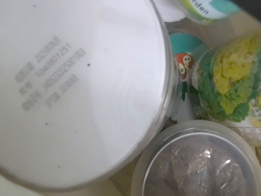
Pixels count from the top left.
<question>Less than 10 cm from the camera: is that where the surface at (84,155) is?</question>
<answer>Yes.</answer>
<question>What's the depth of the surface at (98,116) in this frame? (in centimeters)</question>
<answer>Approximately 8.5 cm.</answer>
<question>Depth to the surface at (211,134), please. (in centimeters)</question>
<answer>Approximately 12.4 cm.</answer>
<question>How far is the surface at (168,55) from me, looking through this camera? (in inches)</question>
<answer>Approximately 3.4 in.</answer>
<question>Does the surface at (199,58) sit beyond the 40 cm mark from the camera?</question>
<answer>No.</answer>
